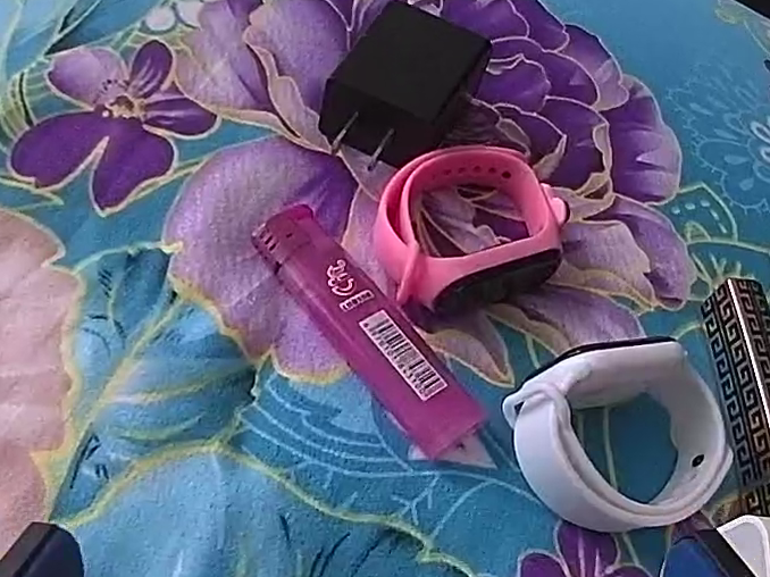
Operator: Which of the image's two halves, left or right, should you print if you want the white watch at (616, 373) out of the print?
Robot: left
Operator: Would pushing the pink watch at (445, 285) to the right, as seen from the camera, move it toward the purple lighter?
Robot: no
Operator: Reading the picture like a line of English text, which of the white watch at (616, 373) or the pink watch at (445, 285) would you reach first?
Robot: the pink watch
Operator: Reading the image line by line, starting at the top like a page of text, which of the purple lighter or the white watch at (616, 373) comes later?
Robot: the white watch
